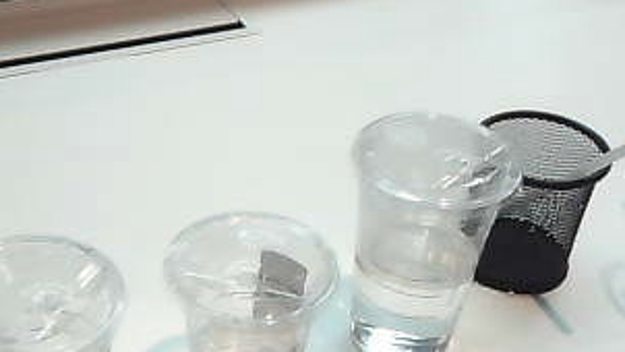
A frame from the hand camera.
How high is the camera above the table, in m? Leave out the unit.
0.439

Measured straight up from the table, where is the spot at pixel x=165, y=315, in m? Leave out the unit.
0.000

